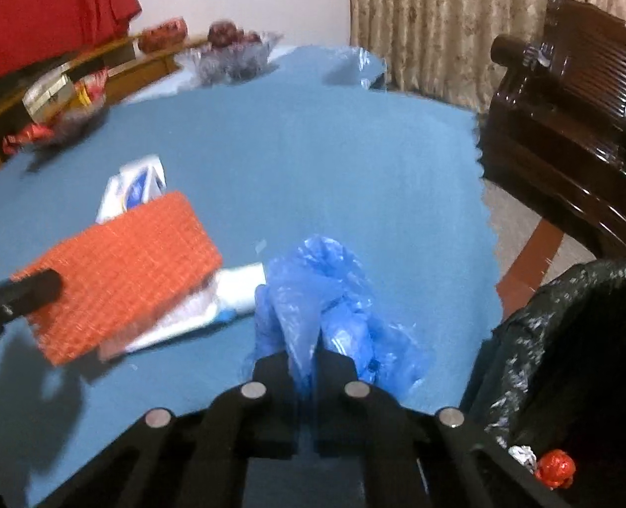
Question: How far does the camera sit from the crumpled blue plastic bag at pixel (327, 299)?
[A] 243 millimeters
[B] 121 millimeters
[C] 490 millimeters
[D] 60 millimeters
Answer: B

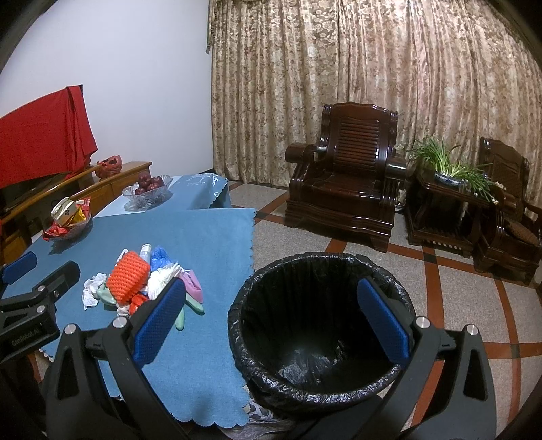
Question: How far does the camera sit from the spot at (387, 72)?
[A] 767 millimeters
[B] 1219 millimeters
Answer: B

